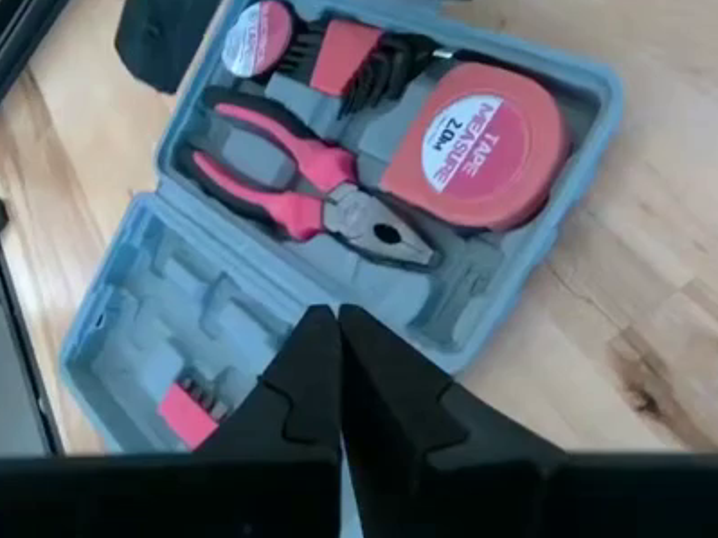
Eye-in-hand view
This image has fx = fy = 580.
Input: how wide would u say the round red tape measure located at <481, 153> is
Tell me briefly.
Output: Roughly 5.8 centimetres.
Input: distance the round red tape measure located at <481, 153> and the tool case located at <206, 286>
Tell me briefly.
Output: 15.6 centimetres
